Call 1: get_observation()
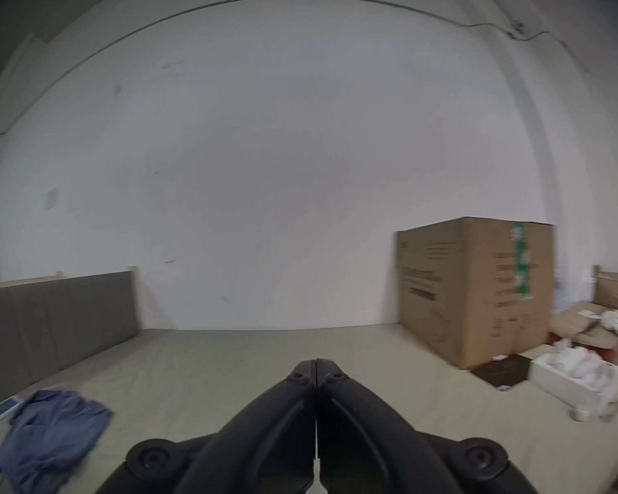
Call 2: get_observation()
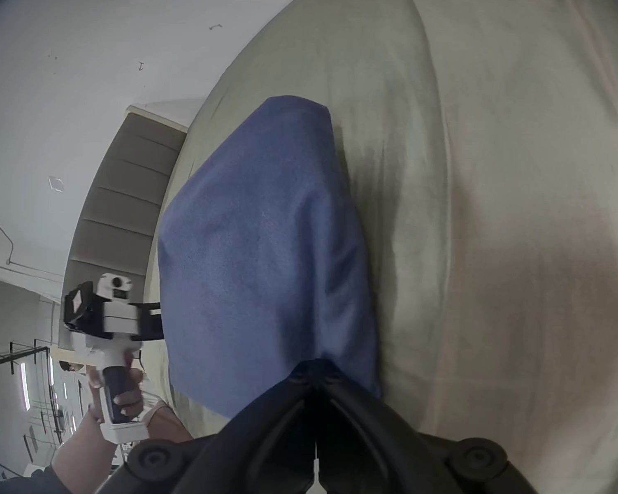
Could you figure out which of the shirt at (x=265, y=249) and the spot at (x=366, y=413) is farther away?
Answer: the shirt at (x=265, y=249)
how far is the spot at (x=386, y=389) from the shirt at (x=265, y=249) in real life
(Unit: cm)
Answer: 8.8 centimetres
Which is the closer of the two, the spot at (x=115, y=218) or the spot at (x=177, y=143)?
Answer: the spot at (x=115, y=218)
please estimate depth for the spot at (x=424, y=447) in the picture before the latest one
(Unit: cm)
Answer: 4.2 centimetres
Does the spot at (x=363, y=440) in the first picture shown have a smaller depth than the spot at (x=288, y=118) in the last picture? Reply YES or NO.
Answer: YES
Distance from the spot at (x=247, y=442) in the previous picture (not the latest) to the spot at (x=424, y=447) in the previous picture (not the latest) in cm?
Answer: 4.9 centimetres
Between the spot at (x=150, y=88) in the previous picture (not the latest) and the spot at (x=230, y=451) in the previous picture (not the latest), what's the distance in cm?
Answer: 119.1 centimetres
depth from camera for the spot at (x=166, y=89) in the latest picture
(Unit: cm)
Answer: 84.4 centimetres
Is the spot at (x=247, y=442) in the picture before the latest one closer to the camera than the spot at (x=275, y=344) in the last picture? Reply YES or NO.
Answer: YES
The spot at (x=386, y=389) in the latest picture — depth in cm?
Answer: 9.2 centimetres
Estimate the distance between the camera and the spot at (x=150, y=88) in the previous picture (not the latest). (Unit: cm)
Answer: 70.3 centimetres
